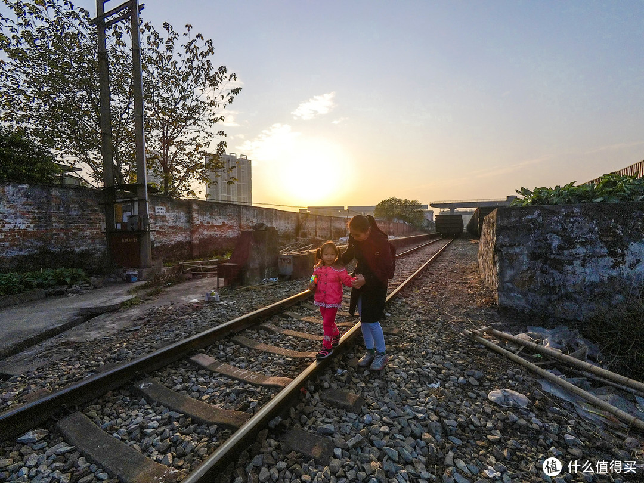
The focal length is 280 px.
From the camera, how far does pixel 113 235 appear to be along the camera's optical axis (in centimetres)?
878

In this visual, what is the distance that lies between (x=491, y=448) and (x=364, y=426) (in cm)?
83

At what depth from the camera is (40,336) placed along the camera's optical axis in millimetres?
3980

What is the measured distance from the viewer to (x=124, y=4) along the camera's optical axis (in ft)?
28.5

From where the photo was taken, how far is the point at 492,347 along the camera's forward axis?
315 centimetres

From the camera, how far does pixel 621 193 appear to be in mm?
3680

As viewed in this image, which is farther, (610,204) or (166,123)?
(166,123)

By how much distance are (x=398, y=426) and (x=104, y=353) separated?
338 centimetres

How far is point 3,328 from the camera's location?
427 centimetres

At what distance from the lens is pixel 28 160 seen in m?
10.9

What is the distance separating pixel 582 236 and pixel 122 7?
13051mm

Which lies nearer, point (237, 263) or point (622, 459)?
point (622, 459)

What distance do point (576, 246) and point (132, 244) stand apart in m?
10.3

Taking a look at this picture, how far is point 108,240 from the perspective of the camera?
349 inches

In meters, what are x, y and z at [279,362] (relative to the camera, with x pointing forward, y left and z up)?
(2.96, 0.45, -1.29)

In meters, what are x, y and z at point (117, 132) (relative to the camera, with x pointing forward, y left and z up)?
(11.37, 8.33, 4.46)

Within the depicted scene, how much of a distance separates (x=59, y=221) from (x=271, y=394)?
947cm

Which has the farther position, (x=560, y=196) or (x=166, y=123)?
(x=166, y=123)

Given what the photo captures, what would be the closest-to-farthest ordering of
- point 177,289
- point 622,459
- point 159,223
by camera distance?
point 622,459
point 177,289
point 159,223

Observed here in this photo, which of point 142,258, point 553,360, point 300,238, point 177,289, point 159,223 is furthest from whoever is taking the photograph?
point 300,238

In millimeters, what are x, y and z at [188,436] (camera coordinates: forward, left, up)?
(1972, 943, -1378)

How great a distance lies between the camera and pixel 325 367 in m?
2.74

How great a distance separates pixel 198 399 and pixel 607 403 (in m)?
3.28
